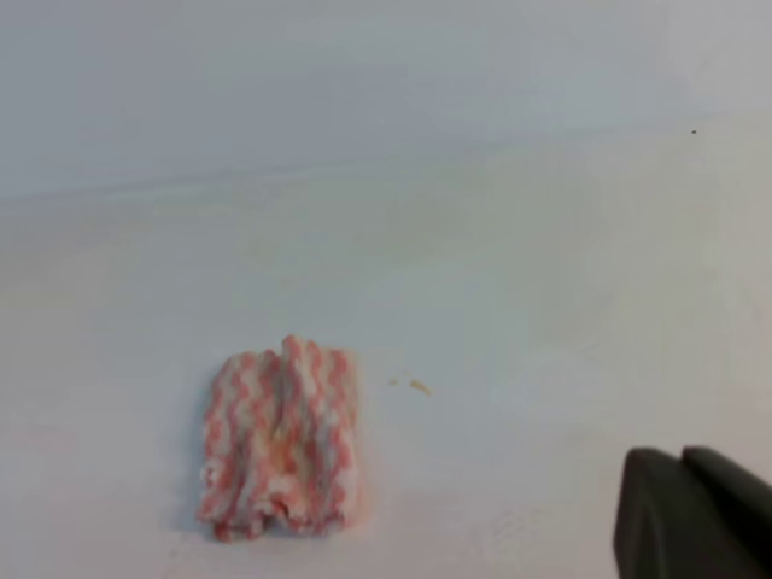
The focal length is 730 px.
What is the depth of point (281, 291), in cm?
44.2
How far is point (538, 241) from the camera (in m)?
0.458
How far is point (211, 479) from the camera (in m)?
0.325
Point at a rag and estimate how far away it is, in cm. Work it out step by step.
Location: (280, 440)
Edge pixels: (204, 441), (357, 433)
Size in the image = √((357 - 204)² + (441 - 433)²) = 153 px
Real size ≈ 7.3 cm
Depth = focal length · real size / size in the image = 730 · 7.3 / 153 = 34.8 cm
